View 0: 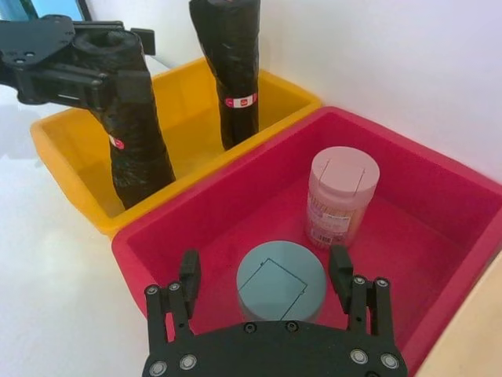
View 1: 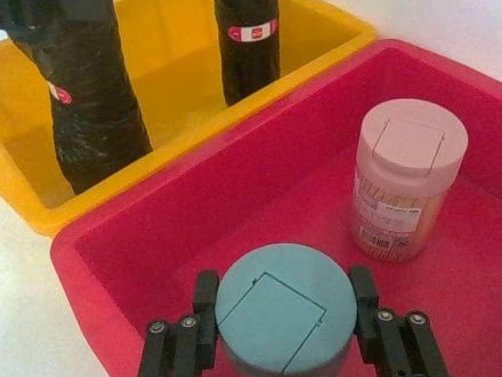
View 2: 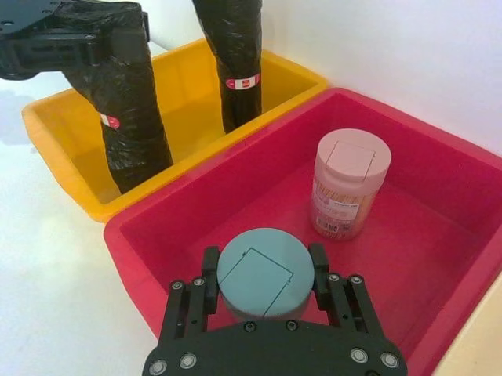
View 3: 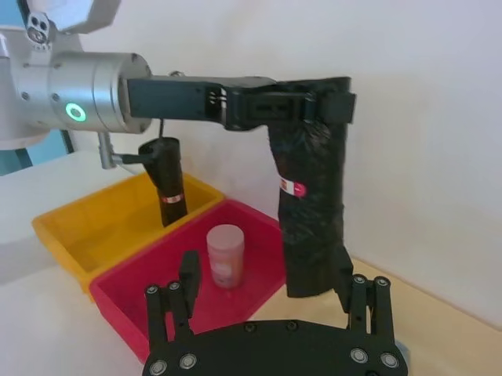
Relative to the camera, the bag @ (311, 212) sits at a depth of 213 mm.
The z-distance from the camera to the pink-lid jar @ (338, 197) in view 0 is 216 mm.
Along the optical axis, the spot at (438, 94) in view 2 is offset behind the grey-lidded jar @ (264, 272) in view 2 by 91 mm.
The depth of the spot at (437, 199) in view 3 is 299 mm.
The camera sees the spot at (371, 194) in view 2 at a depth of 212 mm.
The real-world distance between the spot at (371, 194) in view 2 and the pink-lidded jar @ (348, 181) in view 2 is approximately 24 mm.
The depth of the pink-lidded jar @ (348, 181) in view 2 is 200 mm.
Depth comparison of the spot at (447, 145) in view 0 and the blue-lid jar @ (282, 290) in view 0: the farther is the spot at (447, 145) in view 0.
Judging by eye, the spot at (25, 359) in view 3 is 360 mm from the camera.
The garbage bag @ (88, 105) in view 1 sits 233 mm from the camera.
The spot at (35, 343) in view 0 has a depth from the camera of 233 mm.
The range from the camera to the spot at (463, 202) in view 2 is 244 mm.
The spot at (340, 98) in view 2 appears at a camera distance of 284 mm.
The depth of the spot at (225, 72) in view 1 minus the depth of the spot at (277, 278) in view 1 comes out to 166 mm.
